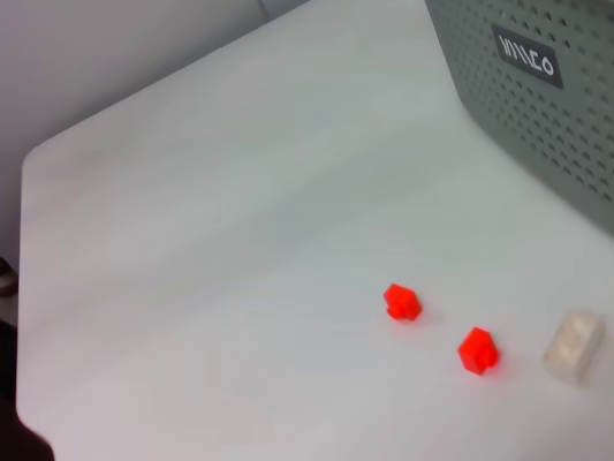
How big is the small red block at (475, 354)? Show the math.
Real span: about 1.8 cm
Edges: (464, 366), (491, 339)
Apparent span = sqrt((491 - 464)^2 + (366 - 339)^2) = 38 px
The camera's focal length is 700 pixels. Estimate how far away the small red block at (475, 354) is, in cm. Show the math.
Depth = focal length * real span / apparent span = 700 * 1.8 / 38 = 33.2 cm
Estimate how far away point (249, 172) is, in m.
0.547
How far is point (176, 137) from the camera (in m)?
0.635
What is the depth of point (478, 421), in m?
0.318
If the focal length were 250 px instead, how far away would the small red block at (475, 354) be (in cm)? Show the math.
Depth = focal length * real span / apparent span = 250 * 1.8 / 38 = 11.8 cm
